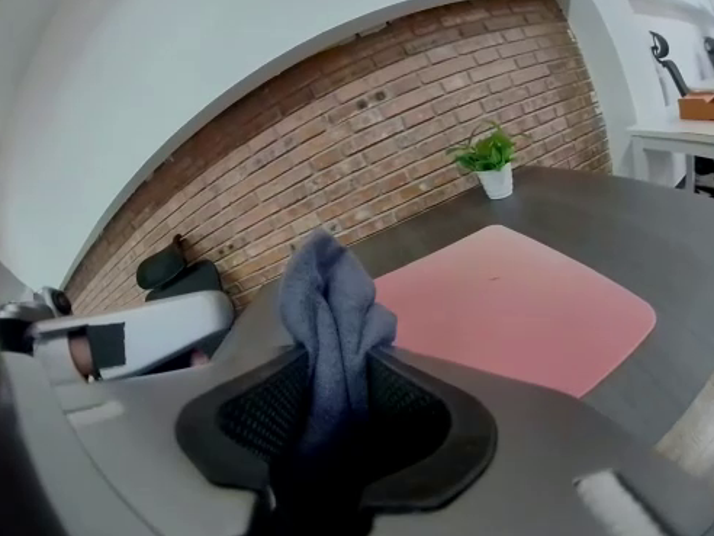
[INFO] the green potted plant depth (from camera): 53.9 cm
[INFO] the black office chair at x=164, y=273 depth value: 81.5 cm
